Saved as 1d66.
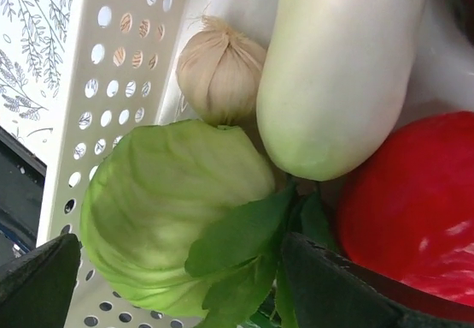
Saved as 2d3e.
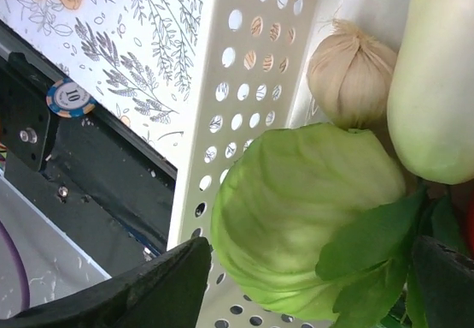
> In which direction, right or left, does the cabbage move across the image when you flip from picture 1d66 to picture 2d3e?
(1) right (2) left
1
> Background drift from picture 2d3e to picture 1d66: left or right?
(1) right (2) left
2
